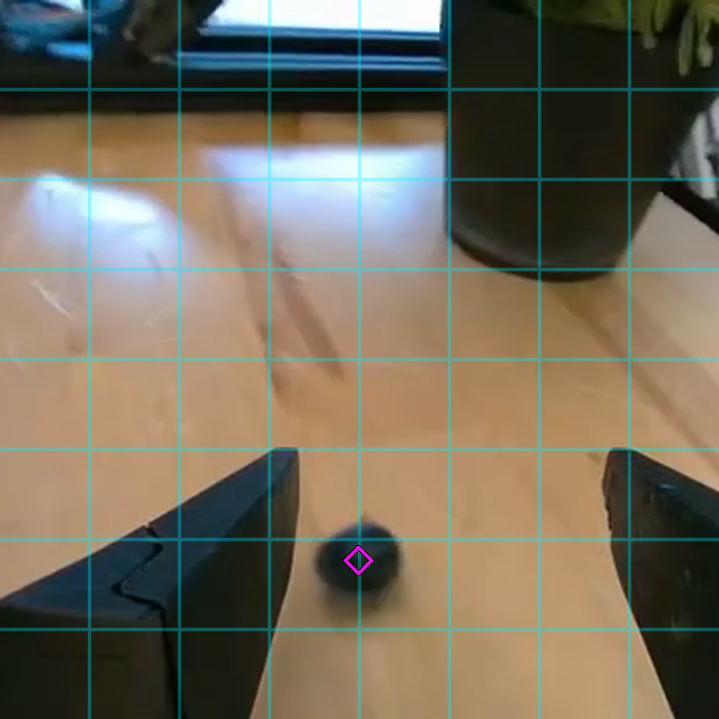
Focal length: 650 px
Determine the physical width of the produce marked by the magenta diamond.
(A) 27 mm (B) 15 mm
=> B
